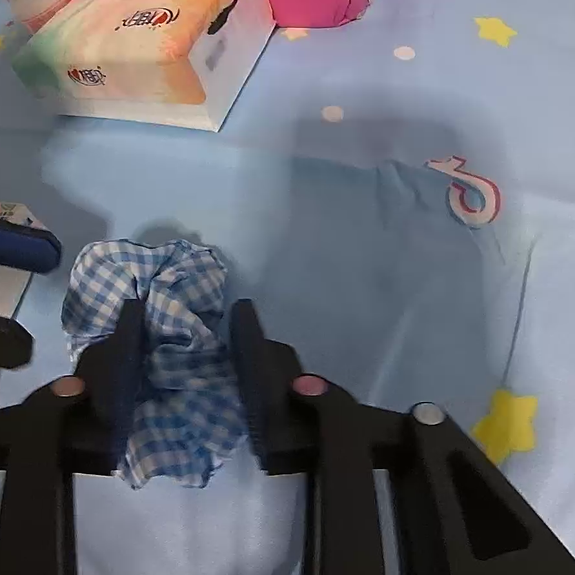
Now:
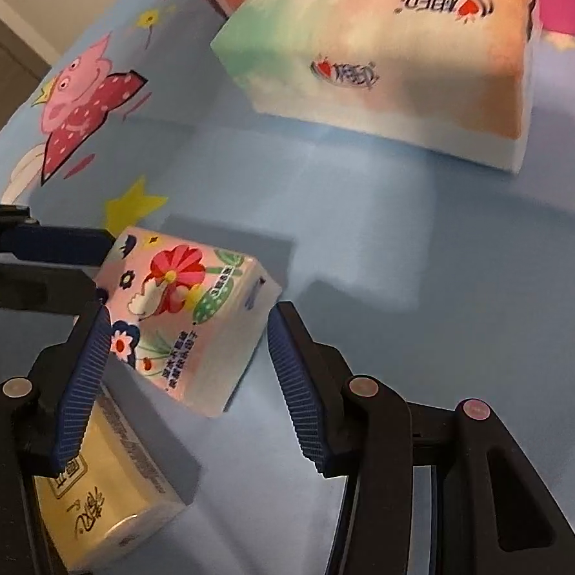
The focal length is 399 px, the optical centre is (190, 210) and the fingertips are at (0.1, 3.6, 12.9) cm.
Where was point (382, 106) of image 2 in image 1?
[115, 96]
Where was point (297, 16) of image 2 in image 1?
[61, 39]
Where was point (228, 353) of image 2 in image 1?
[6, 282]
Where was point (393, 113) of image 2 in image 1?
[122, 101]
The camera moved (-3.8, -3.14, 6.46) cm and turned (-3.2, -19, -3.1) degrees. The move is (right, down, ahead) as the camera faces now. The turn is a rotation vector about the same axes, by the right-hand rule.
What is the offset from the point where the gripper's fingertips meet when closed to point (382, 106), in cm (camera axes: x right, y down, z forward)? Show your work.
In image 1: (115, 96)
Lens distortion: too large to triangulate
Depth by eye ≈ 12.5 cm
Right of the camera ≈ 6.8 cm
Down from the camera ≈ -3.7 cm
From the fingertips = (right, down, depth) − fingertips = (6.8, -3.7, 12.5) − (0.1, 3.6, 12.9) = (6.7, -7.3, -0.4) cm
Between the fingers? no
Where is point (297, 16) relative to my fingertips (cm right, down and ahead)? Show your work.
In image 1: (61, 39)
Lens distortion: too large to triangulate
Depth by eye ≈ 13.1 cm
Right of the camera ≈ 4.0 cm
Down from the camera ≈ -7.2 cm
From the fingertips = (right, down, depth) − fingertips = (4.0, -7.2, 13.1) − (0.1, 3.6, 12.9) = (3.9, -10.8, 0.2) cm
Between the fingers? no
